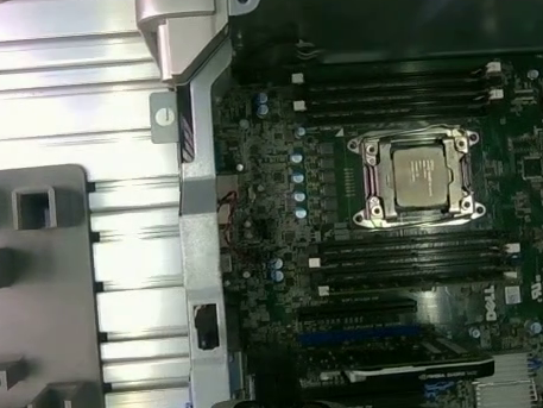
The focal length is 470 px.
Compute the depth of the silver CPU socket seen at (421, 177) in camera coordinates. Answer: 36 centimetres.
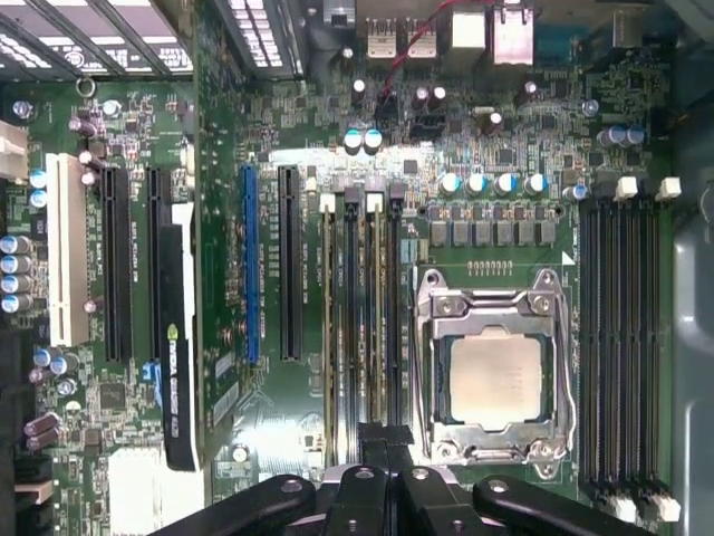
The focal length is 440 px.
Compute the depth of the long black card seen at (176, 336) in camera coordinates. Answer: 14 centimetres.
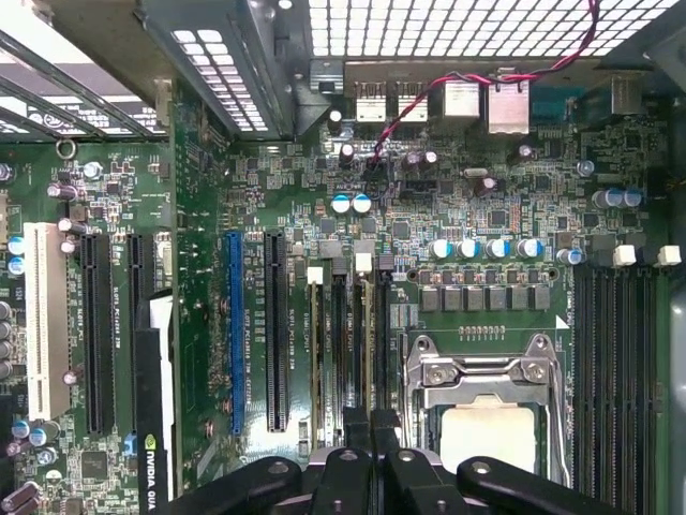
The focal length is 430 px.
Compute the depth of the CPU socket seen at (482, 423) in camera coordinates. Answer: 19 centimetres.
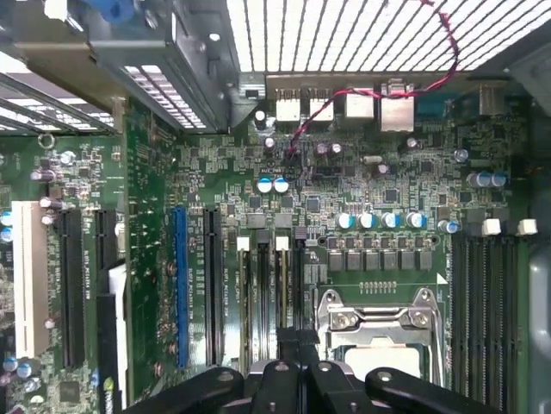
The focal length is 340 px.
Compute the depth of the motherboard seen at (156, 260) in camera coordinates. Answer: 15 centimetres.
